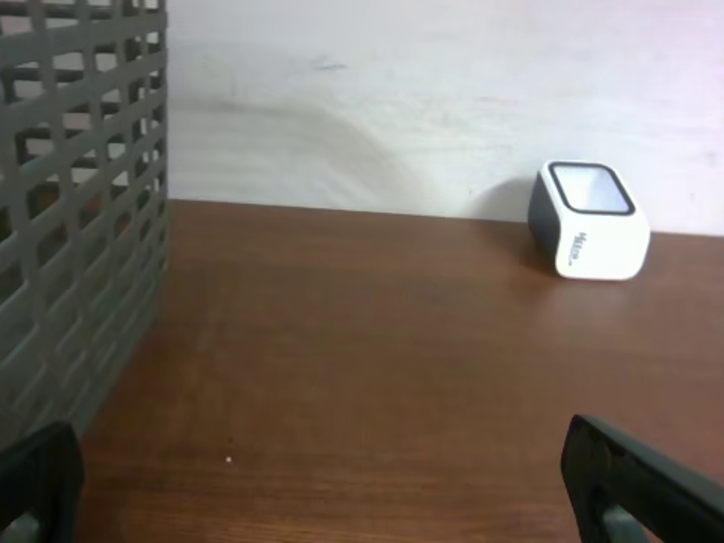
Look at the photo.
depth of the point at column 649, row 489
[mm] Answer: 74mm.
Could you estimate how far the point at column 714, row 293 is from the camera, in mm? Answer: 513mm.
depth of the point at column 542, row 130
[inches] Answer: 22.8in.
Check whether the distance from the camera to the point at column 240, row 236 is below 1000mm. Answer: Yes.
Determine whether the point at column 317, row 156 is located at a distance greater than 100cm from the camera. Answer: No.
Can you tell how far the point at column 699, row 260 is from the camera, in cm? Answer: 58.1cm.
